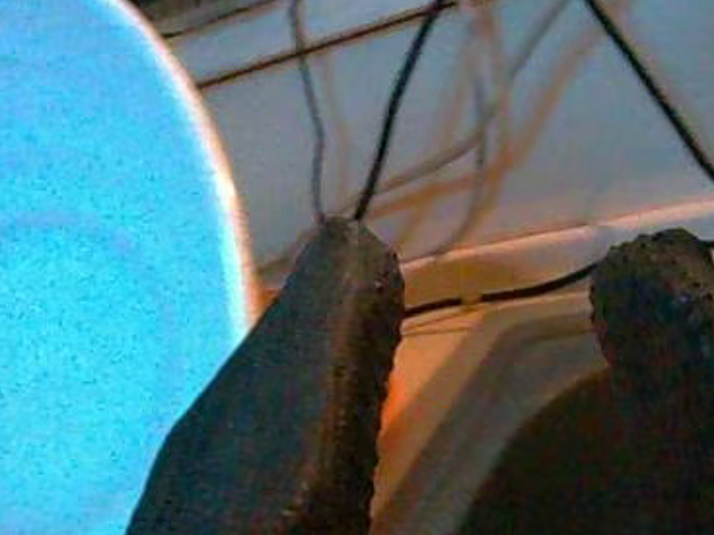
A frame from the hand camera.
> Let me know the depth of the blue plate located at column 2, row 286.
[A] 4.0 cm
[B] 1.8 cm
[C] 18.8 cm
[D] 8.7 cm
C
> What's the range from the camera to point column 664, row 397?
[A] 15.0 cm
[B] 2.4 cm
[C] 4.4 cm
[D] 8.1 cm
D
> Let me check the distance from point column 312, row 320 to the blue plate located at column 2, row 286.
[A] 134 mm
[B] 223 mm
A
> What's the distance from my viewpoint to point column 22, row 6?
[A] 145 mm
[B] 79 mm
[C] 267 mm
A
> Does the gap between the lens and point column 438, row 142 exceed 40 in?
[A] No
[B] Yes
A
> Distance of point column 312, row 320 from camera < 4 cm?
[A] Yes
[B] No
B
